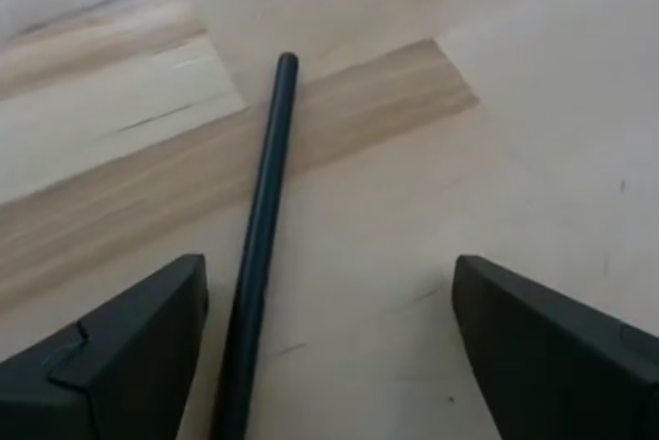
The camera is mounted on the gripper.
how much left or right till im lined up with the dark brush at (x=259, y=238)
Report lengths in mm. Something like 14 millimetres to the left.
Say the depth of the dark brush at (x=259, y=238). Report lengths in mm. I'd estimate 94 millimetres.
